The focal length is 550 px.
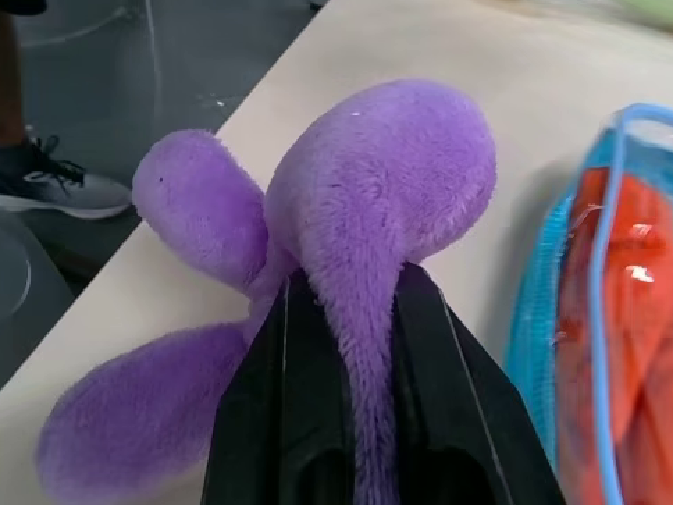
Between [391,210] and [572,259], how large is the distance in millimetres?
111

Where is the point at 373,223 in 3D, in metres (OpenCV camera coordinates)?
(0.005, -0.004, 0.076)

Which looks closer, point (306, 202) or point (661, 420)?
point (306, 202)

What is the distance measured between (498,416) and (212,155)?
8.4cm

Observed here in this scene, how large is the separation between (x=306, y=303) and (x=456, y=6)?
0.340 metres

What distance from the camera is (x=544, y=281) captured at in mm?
164

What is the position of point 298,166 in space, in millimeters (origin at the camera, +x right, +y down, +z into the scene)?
(-6, -14, 89)

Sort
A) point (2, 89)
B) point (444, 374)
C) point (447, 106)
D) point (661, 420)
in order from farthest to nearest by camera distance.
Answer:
point (2, 89) → point (661, 420) → point (447, 106) → point (444, 374)

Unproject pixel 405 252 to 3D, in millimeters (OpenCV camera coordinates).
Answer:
(10, 0, 81)

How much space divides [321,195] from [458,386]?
0.032 m

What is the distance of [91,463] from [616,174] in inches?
6.95

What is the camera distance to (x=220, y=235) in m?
0.115

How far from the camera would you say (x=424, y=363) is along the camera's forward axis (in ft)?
0.211

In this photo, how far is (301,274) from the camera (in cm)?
8.1

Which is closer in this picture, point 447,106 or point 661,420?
point 447,106

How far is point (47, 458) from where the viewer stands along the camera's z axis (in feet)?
0.302

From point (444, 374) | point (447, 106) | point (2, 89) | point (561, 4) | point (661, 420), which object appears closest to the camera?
point (444, 374)

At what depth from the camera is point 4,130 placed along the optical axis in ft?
2.849

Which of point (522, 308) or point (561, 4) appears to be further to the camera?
point (561, 4)

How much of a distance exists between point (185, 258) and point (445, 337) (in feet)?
0.233

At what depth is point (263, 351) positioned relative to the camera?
0.068 metres

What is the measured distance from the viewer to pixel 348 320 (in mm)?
68

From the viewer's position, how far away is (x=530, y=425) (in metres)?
0.063
